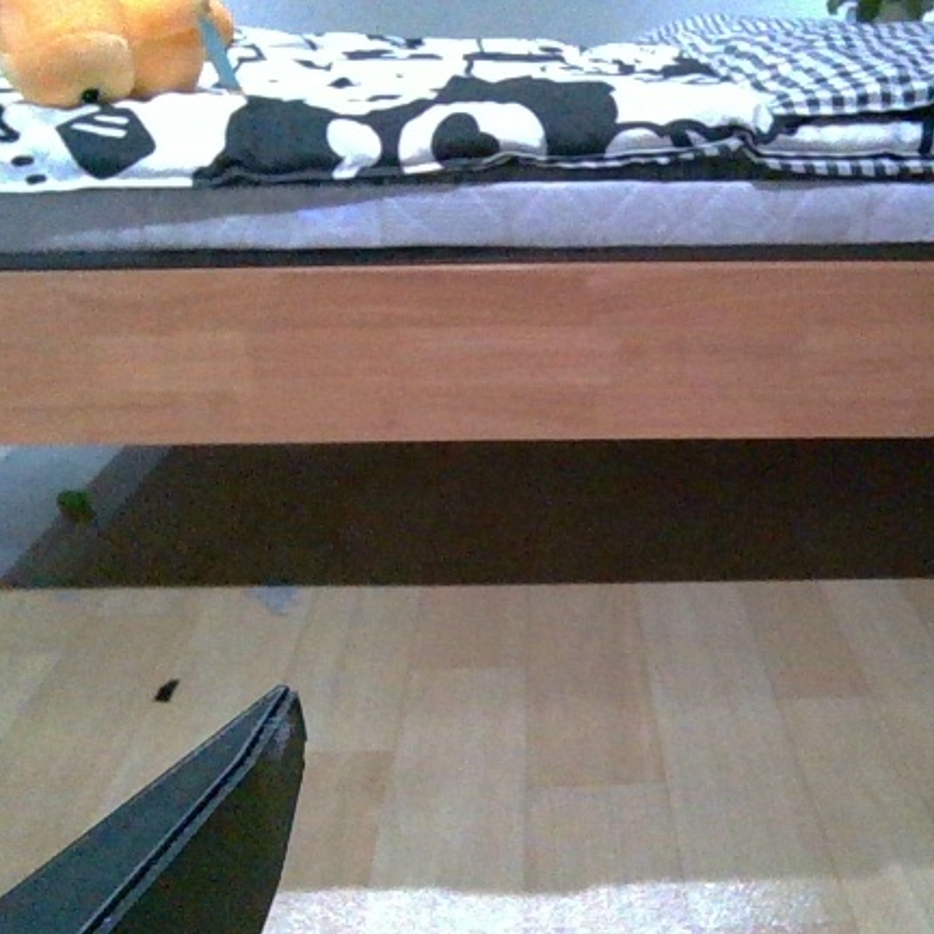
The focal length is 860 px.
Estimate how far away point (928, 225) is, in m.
0.773
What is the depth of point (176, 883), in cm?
7.5
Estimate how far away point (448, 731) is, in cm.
86.2
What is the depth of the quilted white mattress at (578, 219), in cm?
72.8
